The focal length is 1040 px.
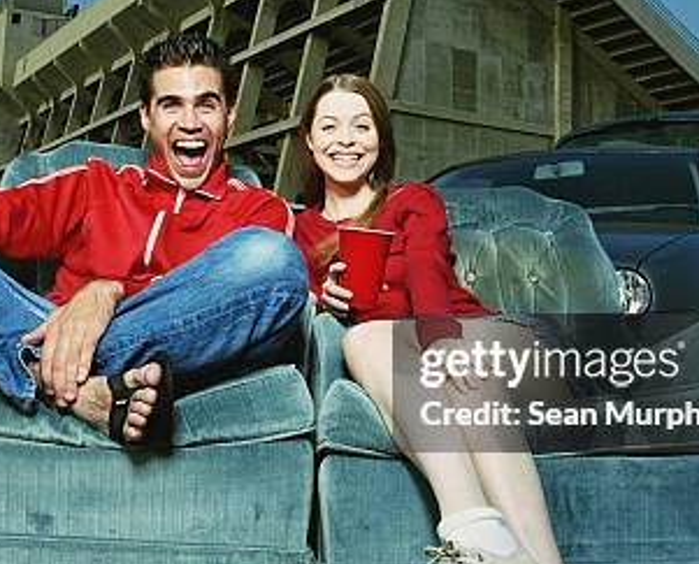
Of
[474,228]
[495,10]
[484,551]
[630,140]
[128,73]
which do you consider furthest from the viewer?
[128,73]

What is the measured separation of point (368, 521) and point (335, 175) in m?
0.85

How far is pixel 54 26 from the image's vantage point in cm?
4726

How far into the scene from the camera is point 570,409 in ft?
7.61

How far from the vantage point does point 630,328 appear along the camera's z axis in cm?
316

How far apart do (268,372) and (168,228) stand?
0.52 meters

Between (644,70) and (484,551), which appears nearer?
(484,551)

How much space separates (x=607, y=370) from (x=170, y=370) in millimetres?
1062

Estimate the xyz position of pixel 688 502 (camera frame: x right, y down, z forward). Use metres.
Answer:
(0.72, 0.47, 2.34)

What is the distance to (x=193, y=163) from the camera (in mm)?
2663

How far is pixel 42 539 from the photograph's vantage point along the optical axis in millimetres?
2209

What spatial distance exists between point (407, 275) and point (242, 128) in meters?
24.7

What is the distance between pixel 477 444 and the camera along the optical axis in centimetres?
207

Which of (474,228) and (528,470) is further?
(474,228)

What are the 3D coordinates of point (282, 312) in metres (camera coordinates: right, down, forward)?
(-0.15, 0.06, 2.27)

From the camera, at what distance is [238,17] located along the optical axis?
2822 centimetres

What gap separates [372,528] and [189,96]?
3.77ft

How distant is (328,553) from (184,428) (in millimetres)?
397

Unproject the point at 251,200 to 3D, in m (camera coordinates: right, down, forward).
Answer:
(-0.25, -0.21, 2.69)

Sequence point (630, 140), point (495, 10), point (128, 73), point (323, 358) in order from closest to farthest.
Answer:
point (323, 358) < point (630, 140) < point (495, 10) < point (128, 73)

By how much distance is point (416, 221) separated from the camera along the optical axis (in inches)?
96.7

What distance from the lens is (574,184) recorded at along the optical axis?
5.76m

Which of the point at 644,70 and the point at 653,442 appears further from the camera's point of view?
the point at 644,70
